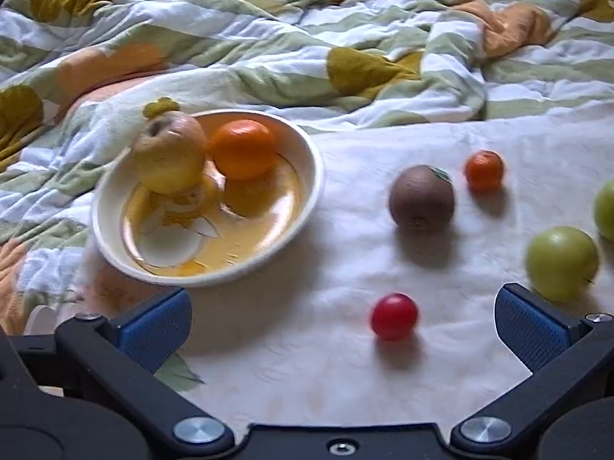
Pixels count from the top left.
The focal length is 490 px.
Picture this frame reflected across its horizontal center line. On which side of the apple at pixel (561, 260), right or left, does the kiwi at pixel (423, 193) land?
[A] right [B] left
[B] left
Moving from the apple at pixel (561, 260) to the kiwi at pixel (423, 193), does the horizontal pixel coordinate increase?
[A] yes [B] no
[B] no
